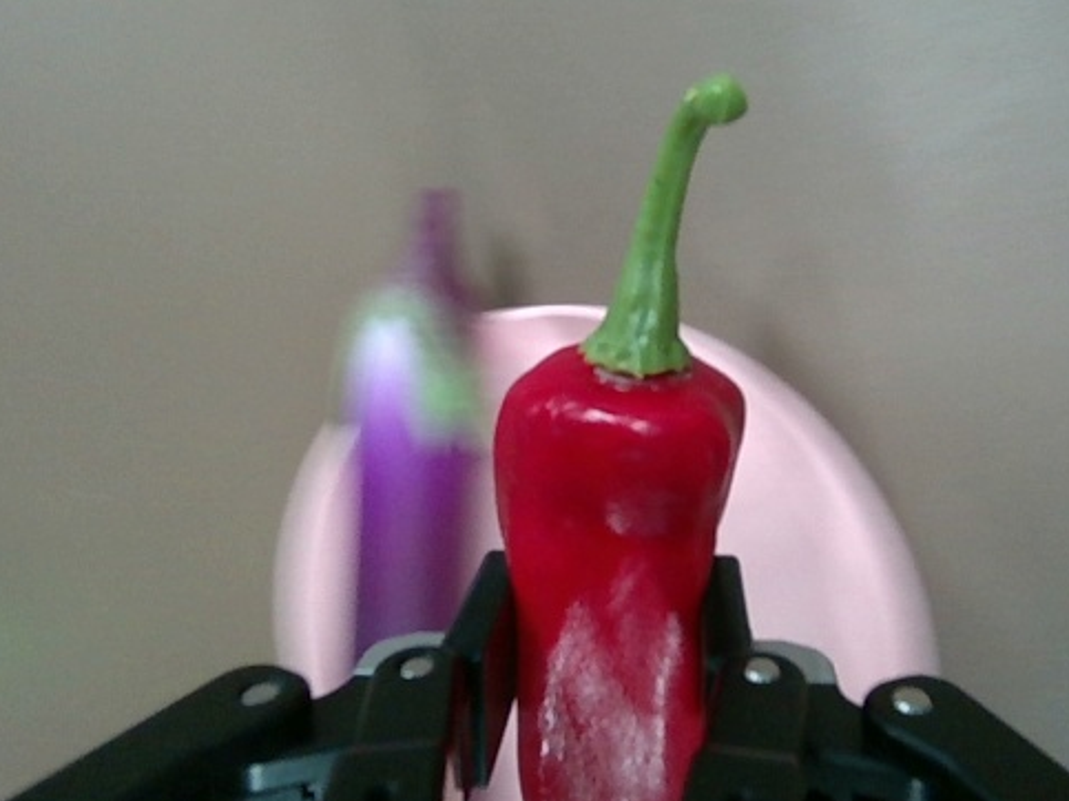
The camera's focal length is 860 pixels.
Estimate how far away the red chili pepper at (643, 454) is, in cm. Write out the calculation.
True size ≈ 3.9 cm
Opposite edges: (494, 453), (735, 455)
Apparent size = √((735 − 494)² + (455 − 453)²) = 241 px
Depth = focal length × true size ÷ apparent size = 860 × 3.9 ÷ 241 = 13.9 cm
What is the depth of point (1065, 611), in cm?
22.7
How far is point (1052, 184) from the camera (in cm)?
22.9
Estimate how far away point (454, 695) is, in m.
0.113
